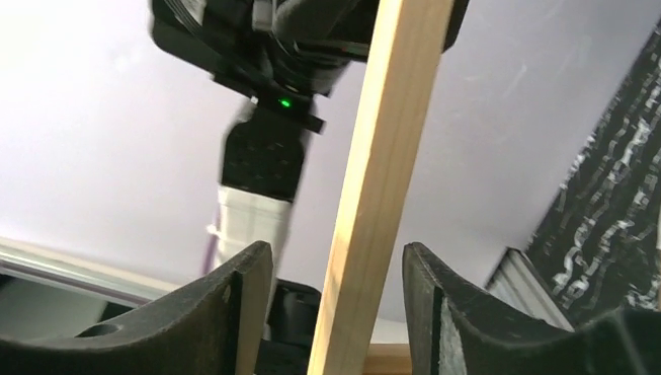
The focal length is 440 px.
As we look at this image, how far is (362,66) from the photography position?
0.67m

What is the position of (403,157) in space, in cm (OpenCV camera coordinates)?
(2.2, -0.9, 12.8)

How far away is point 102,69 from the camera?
0.66 m

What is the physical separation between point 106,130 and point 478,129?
1.902ft

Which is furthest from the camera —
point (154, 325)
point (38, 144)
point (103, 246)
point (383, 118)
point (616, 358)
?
point (103, 246)

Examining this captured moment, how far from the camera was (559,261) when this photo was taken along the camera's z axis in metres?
0.65

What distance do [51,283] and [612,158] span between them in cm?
89.7

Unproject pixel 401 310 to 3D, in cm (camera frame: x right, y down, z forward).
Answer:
(13.8, 23.8, 83.6)

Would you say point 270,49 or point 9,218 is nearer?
point 270,49

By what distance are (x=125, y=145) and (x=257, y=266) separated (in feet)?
2.14

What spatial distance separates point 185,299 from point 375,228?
0.06m

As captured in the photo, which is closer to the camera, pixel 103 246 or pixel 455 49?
pixel 455 49

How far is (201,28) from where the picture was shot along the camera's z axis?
10.32 inches

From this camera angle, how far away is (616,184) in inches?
22.80

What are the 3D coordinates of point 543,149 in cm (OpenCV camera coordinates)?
(35.2, -6.3, 70.6)

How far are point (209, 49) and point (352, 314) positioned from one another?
19.5 centimetres

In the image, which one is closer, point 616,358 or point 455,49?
point 616,358

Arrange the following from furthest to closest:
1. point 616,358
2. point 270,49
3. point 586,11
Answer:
point 586,11, point 270,49, point 616,358

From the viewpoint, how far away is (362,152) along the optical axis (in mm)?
131

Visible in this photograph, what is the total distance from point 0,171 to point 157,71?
30.9cm

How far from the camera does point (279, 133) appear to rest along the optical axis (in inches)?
11.53

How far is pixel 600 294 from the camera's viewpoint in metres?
0.54

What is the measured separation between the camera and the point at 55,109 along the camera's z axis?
0.68 m
